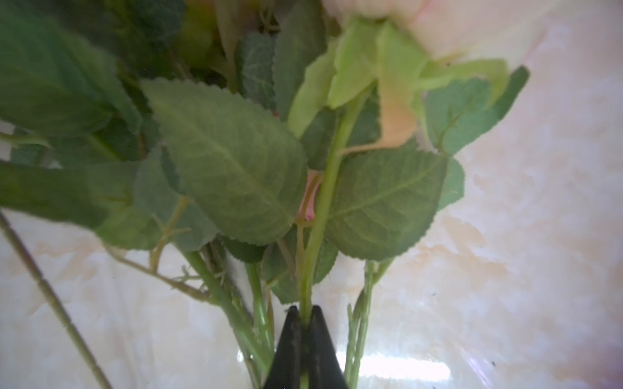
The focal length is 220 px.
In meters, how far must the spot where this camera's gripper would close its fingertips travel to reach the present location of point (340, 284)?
0.044

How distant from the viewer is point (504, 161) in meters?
0.128

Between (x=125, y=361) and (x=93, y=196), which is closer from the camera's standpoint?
(x=93, y=196)

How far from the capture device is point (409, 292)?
0.430ft

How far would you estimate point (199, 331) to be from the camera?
0.132 metres

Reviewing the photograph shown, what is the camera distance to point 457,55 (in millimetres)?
54

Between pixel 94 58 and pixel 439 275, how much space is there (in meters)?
0.175

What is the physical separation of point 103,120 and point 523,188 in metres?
0.216

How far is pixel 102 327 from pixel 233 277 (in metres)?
0.085

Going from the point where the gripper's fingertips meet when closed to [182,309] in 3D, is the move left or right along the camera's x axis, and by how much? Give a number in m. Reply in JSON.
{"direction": "left", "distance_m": 0.072}

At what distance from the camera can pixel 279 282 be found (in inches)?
4.64

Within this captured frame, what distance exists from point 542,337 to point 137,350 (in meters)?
0.246

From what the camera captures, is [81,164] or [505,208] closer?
[81,164]

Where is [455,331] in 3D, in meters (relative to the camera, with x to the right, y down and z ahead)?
(0.093, 0.078, 0.132)

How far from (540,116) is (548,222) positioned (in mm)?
59

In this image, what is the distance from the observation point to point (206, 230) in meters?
0.084

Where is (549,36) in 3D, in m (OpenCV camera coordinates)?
(0.143, -0.085, 0.126)

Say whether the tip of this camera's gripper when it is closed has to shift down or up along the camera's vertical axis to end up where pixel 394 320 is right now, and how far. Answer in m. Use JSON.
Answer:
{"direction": "down", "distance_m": 0.021}

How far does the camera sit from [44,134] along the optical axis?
0.253 feet

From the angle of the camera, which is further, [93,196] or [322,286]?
[322,286]

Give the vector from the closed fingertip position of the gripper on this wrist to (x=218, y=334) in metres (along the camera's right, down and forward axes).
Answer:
(-0.050, 0.028, 0.038)

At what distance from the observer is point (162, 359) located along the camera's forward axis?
0.132m

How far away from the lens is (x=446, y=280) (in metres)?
0.131

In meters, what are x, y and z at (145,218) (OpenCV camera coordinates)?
(-0.058, 0.008, 0.080)

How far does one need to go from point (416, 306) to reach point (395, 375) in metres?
0.042
